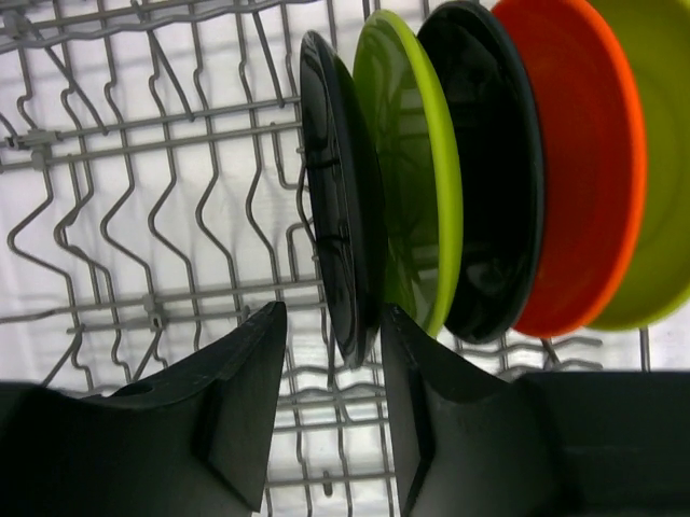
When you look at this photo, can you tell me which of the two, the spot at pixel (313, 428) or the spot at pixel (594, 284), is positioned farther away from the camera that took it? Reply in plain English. The spot at pixel (313, 428) is deeper.
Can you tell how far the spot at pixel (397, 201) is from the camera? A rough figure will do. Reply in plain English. Looks like 7 in.
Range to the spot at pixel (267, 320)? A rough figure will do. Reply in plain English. Somewhere near 5 in.
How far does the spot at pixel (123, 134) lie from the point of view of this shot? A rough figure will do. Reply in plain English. The depth is 11 in.
